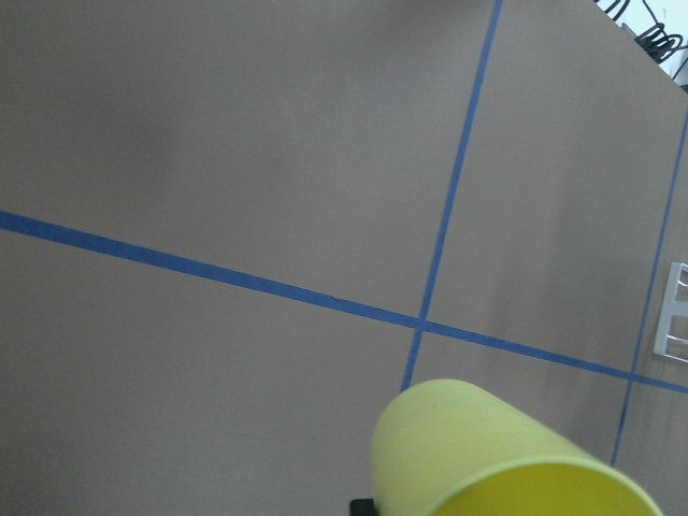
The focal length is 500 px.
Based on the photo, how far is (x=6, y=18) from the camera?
275 millimetres

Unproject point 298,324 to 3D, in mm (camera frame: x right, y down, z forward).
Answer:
(-36, 49, 387)

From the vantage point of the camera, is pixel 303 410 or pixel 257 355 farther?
pixel 303 410

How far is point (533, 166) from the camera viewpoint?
52.7 centimetres

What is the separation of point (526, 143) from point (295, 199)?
27.6 centimetres

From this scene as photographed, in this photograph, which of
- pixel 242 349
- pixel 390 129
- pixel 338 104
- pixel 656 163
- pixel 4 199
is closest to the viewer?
pixel 4 199

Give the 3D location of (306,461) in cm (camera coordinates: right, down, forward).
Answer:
(-3.0, 16.0, 39.8)

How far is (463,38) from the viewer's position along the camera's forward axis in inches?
18.11

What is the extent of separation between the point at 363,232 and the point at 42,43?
0.822 feet

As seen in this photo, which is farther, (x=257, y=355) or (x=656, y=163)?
(x=656, y=163)

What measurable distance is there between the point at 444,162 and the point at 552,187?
0.162 m

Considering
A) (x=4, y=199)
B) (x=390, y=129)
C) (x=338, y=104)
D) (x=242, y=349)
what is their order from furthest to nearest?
(x=390, y=129)
(x=338, y=104)
(x=242, y=349)
(x=4, y=199)

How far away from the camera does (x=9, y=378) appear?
0.939ft

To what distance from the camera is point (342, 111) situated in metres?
0.396

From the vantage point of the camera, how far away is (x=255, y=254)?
364mm

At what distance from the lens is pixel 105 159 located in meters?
0.307

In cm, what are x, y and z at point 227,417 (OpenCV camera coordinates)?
(-8.4, 11.3, 36.0)

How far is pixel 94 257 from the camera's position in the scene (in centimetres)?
30.6

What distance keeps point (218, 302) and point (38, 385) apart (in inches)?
4.62

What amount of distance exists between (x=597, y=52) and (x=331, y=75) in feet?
1.204

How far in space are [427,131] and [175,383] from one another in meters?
0.293

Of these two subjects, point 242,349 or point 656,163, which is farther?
point 656,163

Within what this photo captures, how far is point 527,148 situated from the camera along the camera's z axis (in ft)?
1.706
